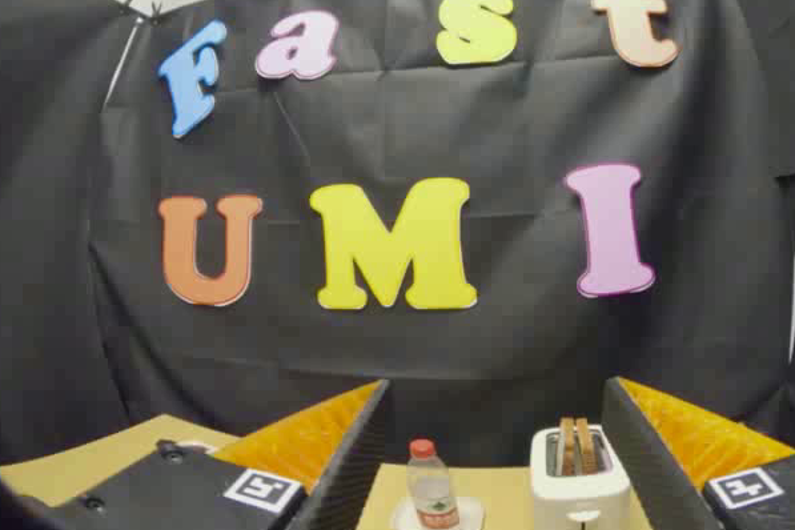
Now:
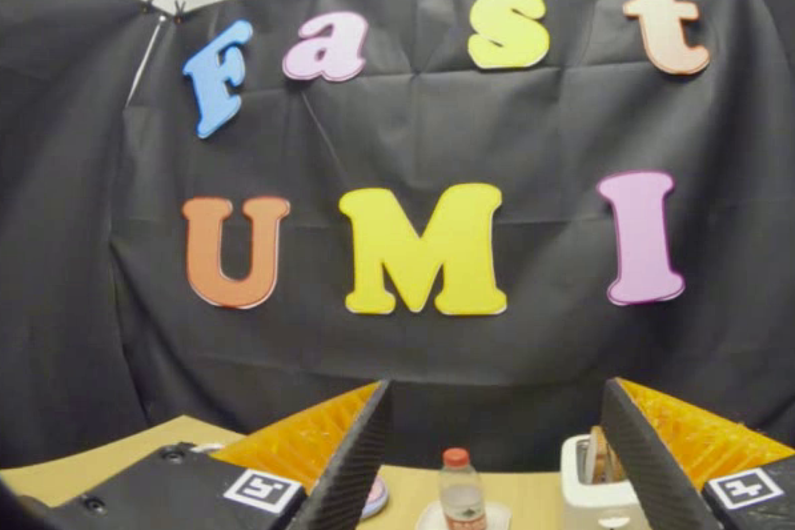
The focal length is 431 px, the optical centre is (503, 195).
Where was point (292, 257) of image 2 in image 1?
[265, 254]
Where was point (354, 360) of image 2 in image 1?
[329, 356]
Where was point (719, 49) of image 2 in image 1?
[688, 42]
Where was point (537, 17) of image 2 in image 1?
[505, 13]
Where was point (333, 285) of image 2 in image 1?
[305, 281]
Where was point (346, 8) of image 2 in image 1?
[318, 7]
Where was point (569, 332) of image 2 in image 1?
[540, 325]
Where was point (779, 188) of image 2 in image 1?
[750, 178]
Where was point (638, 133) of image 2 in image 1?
[606, 126]
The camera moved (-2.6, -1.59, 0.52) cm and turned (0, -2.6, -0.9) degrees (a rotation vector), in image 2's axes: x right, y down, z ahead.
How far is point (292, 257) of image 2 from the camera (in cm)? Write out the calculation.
Match in image 1: (265, 254)
Lens distortion: too large to triangulate
Depth ≈ 87.0 cm
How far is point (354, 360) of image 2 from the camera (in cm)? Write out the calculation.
Match in image 1: (329, 356)
Lens distortion: too large to triangulate
Depth ≈ 82.0 cm
